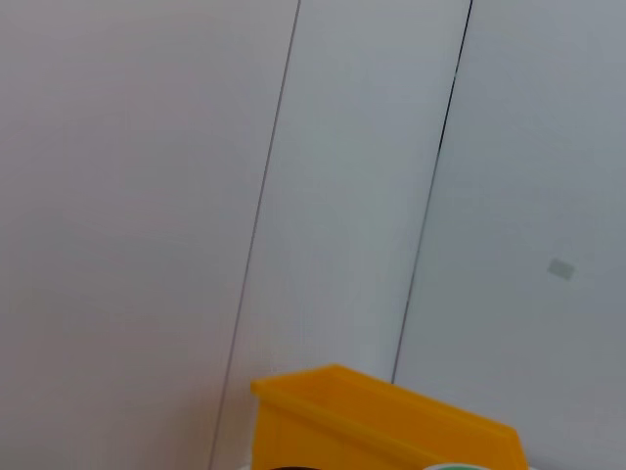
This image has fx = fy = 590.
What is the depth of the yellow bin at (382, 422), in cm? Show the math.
Actual size ≈ 19.9 cm
Edge pixels: (256, 417), (484, 417)
Apparent size = 484 - 256 = 228 px
Depth = focal length · actual size / apparent size = 590 · 19.9 / 228 = 51.5 cm
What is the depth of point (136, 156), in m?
0.425
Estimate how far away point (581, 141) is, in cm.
79.2
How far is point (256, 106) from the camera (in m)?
0.523
